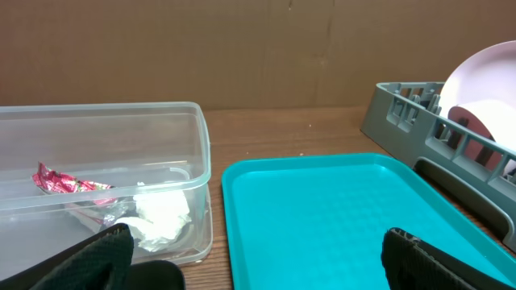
Distance of the red wrapper from the gripper fingertips? The red wrapper is located 12.8 inches from the end effector's fingertips.
How far away from the fingertips is the white tissue? The distance from the fingertips to the white tissue is 6.7 inches.
